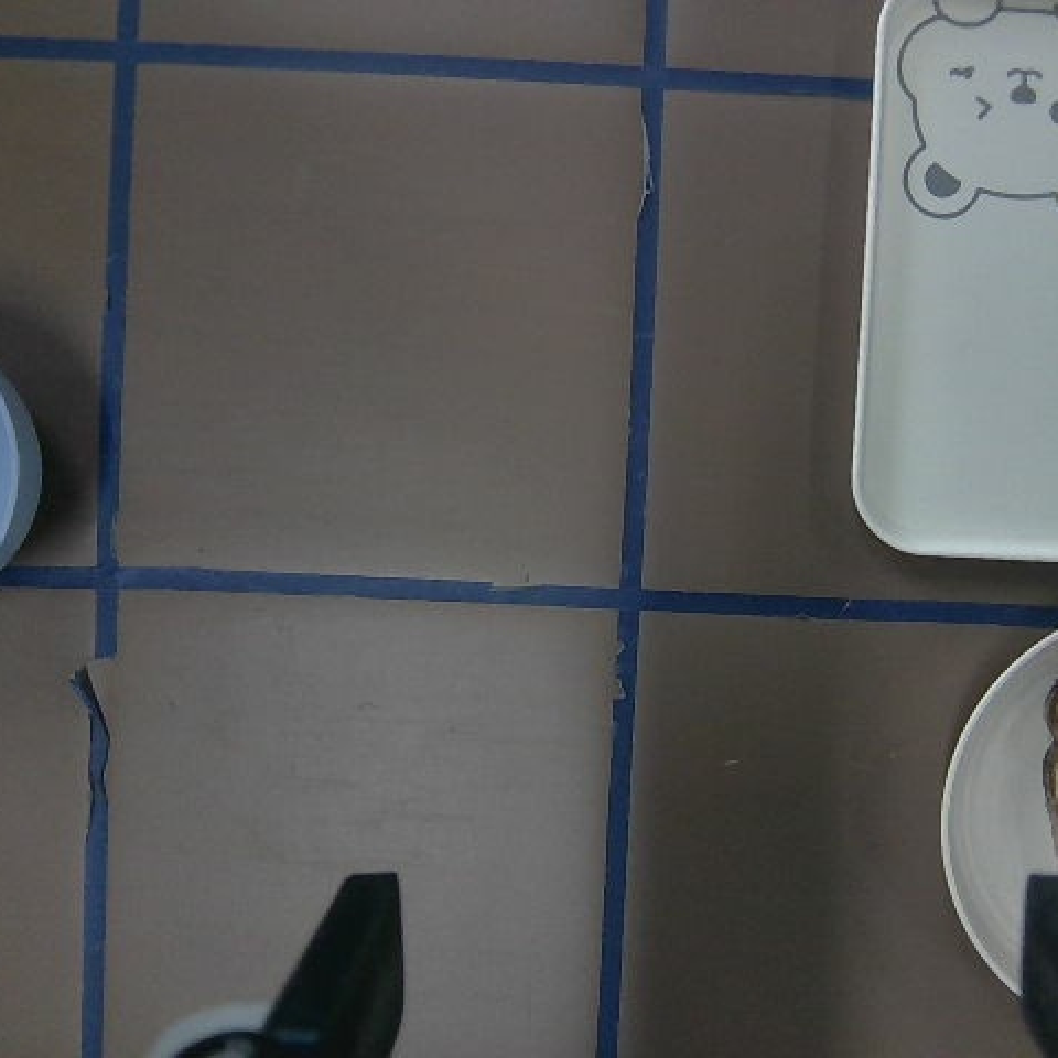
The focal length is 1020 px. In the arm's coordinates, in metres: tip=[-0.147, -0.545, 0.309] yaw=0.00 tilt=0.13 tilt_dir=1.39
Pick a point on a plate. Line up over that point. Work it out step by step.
Plate: pixel (995, 794)
Spot straight below the gripper: (643, 668)
Error right in the picture ≈ 0.161 m
Error up in the picture ≈ -0.061 m
Picture right, in the arm's axes = (cos(yaw), sin(yaw)) = (cos(0.00), sin(0.00)) = (1.000, 0.000)
Picture up, in the arm's axes = (-sin(yaw), cos(yaw)) = (0.000, 1.000)
Move = error right × picture right + error up × picture up = 0.161 × (1.000, 0.000) + (-0.061) × (0.000, 1.000) = (0.161, -0.061) m
Target = tip + move = (-0.147, -0.545) + (0.161, -0.061) = (0.014, -0.606) m
Length of the move = √(0.161² + (-0.061)²) = 0.172 m
Lined up before moving (within 0.02 m)? 0.172 ≥ 0.02, so no
